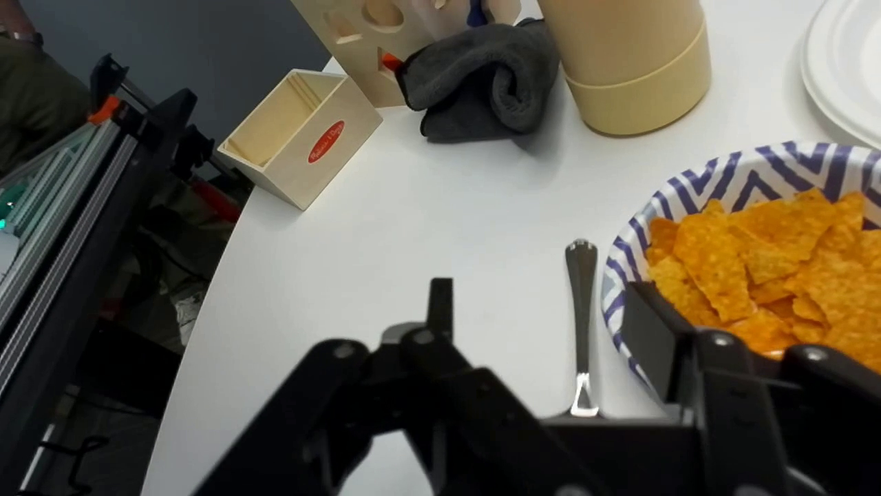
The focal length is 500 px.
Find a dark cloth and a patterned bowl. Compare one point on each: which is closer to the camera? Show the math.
Dark cloth: at (478, 76), depth ~ 40.1 cm
Patterned bowl: at (760, 174), depth ~ 26.1 cm
Compare the depths: 26.1 < 40.1
Answer: patterned bowl
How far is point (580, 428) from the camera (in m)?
0.095
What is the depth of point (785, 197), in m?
0.260
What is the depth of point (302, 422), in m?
0.092
